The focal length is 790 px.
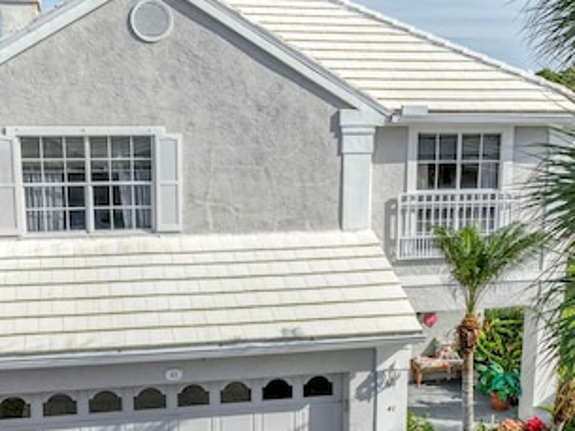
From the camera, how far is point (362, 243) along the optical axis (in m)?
12.9

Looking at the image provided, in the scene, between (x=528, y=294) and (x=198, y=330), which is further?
(x=528, y=294)

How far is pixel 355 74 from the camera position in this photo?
1415cm

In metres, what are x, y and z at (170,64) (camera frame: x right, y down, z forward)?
(-1.74, -2.22, 12.00)

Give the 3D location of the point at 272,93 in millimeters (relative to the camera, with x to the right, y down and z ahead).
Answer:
(-238, -1865, 12448)

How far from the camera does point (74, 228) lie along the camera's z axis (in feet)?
40.1

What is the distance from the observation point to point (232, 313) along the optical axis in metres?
11.5

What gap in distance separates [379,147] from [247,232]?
107 inches

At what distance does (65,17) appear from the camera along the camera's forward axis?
1145 centimetres

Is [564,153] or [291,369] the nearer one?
[564,153]

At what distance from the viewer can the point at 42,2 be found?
45.6ft

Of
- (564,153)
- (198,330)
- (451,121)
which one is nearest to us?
(564,153)

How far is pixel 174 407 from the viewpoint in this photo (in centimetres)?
1163

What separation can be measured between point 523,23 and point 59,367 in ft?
24.4

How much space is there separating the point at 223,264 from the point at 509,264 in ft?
14.6

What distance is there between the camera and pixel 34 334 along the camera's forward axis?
1075 centimetres

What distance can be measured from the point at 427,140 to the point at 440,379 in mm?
7619

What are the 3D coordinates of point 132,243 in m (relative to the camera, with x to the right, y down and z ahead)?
(-2.40, 0.45, 12.26)

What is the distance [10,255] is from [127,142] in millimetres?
2430

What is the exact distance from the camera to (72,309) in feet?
36.5

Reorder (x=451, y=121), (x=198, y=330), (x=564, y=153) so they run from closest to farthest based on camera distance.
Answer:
(x=564, y=153)
(x=198, y=330)
(x=451, y=121)

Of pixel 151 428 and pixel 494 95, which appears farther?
pixel 494 95

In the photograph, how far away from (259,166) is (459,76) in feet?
14.0
